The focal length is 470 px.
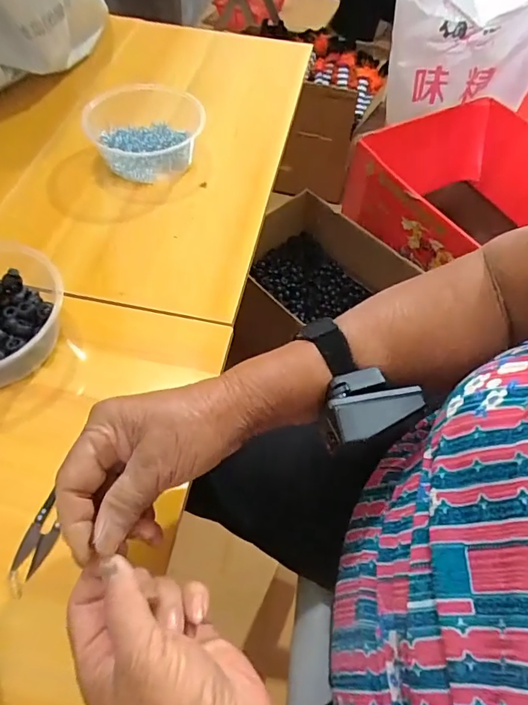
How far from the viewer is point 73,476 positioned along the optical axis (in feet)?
0.879

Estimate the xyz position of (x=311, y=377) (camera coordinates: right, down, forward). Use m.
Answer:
(0.030, 0.016, 0.297)

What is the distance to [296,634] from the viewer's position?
44.7 cm

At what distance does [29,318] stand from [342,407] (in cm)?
30.6

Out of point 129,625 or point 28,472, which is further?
point 28,472

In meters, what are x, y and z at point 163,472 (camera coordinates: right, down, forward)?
(-0.057, 0.068, 0.266)

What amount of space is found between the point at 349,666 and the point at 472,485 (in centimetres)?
15.8

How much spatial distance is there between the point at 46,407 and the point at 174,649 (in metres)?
0.246

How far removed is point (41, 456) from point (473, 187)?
3.733ft

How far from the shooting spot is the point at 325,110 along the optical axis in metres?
1.117

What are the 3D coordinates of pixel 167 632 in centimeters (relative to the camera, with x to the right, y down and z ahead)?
(-4.8, 14.0, 23.6)

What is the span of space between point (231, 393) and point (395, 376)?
0.106 meters

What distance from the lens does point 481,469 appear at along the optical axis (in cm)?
21.4

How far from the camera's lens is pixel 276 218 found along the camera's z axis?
953 mm

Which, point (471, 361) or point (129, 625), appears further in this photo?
point (471, 361)

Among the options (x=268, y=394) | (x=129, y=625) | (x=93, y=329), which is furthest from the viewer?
(x=93, y=329)

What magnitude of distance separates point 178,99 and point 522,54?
720mm

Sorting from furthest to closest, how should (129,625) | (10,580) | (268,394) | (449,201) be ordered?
(449,201) > (10,580) > (268,394) > (129,625)

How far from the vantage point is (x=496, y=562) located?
197 millimetres

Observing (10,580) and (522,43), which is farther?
(522,43)

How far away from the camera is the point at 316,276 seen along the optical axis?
1000 mm

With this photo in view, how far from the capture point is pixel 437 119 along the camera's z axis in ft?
3.257

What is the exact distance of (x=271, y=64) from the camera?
2.705ft
